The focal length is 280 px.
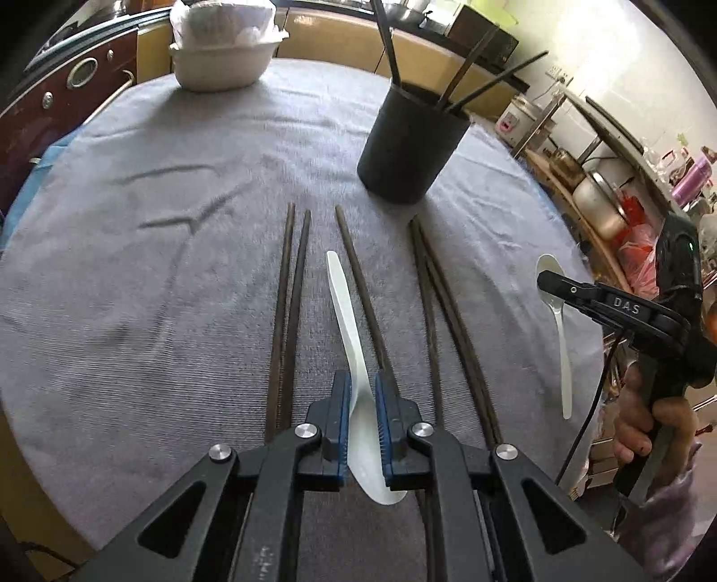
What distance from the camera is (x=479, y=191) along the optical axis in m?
0.323

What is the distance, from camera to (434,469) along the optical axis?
61 millimetres

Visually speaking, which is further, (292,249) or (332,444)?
(292,249)

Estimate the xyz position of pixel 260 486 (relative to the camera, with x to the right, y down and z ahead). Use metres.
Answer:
(-0.024, 0.043, 0.054)

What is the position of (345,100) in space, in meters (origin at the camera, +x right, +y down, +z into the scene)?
(-0.021, -0.331, 0.347)

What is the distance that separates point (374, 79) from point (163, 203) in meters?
0.559

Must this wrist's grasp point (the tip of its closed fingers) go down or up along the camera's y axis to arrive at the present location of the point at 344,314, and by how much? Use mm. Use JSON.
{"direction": "up", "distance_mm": 31}

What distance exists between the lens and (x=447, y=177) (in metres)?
0.310

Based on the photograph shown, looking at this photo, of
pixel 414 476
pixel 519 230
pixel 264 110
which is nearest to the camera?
pixel 414 476

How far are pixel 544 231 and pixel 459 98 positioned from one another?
1.163 m

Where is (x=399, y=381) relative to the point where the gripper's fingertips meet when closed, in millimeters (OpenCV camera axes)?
(26, 11, 37)

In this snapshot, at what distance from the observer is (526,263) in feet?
0.928

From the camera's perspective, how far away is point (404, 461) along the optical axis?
0.232ft

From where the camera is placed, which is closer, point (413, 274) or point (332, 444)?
point (332, 444)

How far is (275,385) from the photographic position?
143mm

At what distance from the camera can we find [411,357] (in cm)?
17.8

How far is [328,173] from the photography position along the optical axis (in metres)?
0.238

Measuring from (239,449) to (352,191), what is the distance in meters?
0.221

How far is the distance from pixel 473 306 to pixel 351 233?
0.117 m

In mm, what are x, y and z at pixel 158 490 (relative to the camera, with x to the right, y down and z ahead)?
(-107, 98, 93)

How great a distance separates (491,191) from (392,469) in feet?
1.279

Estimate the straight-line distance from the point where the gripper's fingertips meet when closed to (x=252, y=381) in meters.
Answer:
0.059

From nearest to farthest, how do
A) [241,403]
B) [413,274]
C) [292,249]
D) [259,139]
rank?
[241,403], [292,249], [413,274], [259,139]

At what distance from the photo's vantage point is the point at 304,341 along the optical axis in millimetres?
160

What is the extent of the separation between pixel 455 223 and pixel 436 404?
0.185 meters

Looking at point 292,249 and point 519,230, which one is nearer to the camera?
point 292,249

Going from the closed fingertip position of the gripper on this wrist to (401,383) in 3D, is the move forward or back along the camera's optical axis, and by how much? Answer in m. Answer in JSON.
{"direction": "forward", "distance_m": 0.037}
